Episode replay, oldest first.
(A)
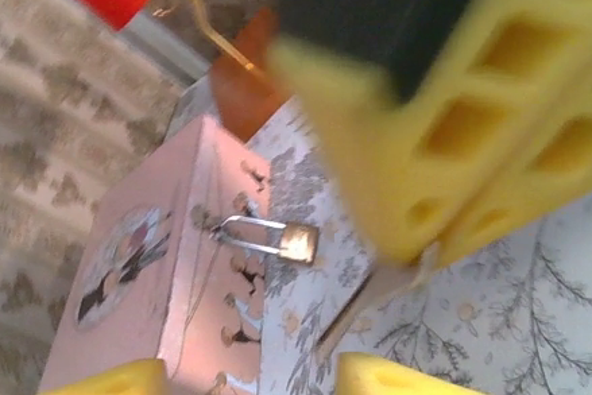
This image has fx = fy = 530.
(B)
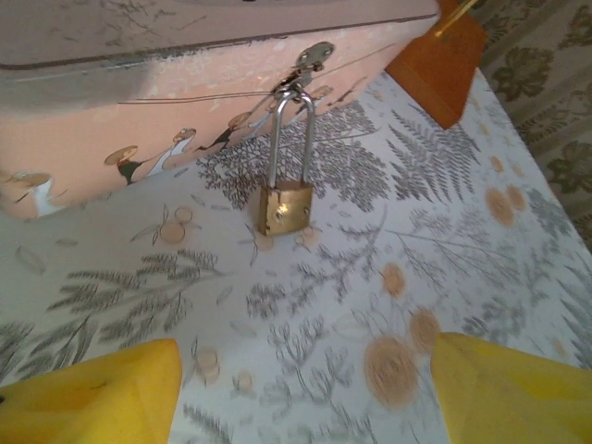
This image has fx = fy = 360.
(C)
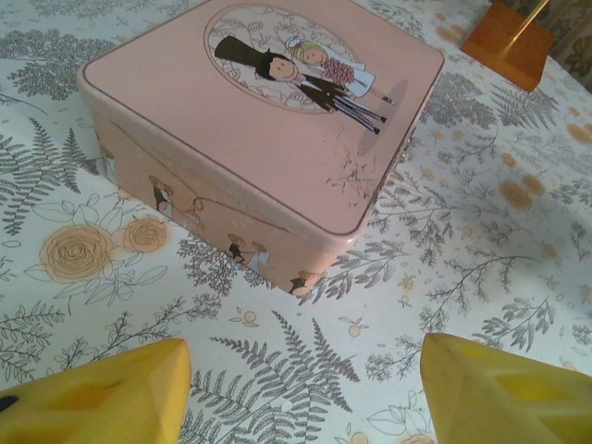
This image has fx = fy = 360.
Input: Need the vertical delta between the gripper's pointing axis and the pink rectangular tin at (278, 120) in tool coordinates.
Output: Up 3.3 cm.
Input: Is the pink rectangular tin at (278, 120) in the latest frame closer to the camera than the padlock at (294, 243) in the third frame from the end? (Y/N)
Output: Y.
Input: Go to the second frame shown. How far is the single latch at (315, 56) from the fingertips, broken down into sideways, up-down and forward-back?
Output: Right 0.5 cm, up 6.9 cm and forward 10.1 cm.
